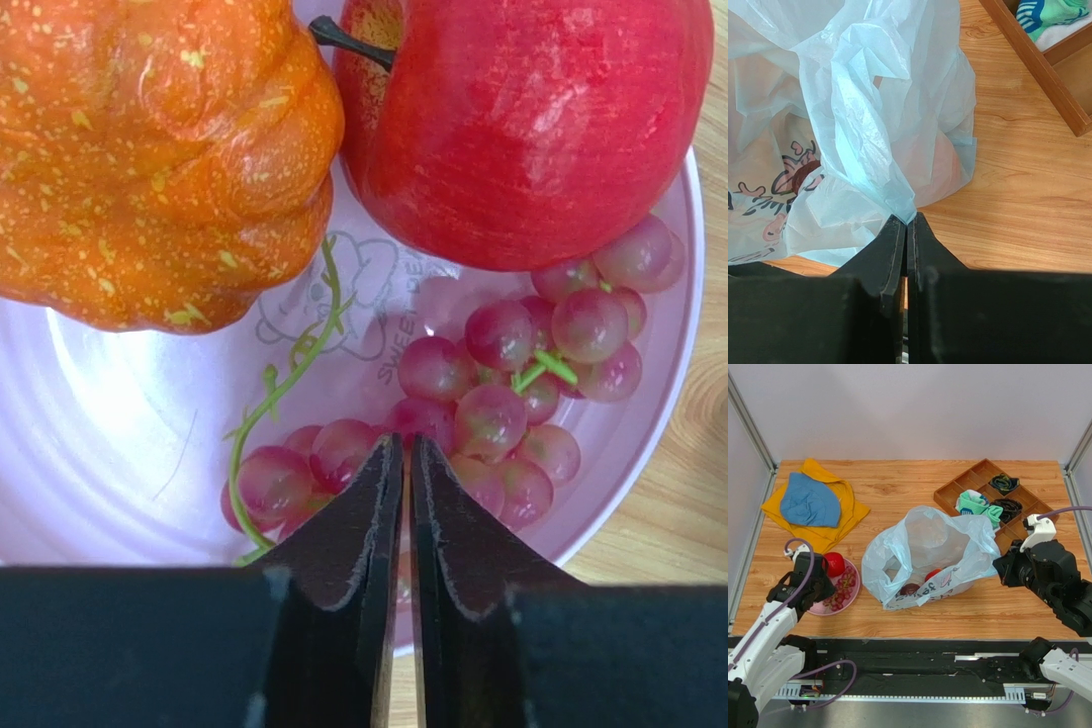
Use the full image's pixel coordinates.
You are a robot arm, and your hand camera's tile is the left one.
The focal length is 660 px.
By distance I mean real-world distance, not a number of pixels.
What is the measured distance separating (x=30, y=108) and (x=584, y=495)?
16.4 centimetres

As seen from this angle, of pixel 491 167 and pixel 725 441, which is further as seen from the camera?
pixel 725 441

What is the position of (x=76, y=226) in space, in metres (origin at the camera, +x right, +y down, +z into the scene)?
(-0.049, -0.023, 0.115)

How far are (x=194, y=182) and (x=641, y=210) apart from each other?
0.082m

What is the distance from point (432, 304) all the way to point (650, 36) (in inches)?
3.73

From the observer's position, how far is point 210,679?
0.099 ft

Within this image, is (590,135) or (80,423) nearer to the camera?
(590,135)

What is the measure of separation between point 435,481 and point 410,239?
4.8 centimetres

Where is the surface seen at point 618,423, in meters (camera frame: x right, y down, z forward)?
(0.076, 0.018, 0.190)

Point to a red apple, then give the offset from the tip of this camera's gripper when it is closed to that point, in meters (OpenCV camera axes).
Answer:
(528, 121), offset (0.017, -0.060, -0.044)

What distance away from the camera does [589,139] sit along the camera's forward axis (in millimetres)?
108

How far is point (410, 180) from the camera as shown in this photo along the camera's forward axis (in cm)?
11.7

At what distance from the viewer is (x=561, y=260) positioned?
0.130 metres

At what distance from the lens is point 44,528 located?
166 millimetres

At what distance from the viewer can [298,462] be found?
0.558 ft

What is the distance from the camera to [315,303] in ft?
0.592

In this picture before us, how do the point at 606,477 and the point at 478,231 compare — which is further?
the point at 606,477

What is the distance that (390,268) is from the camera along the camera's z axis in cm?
18.2
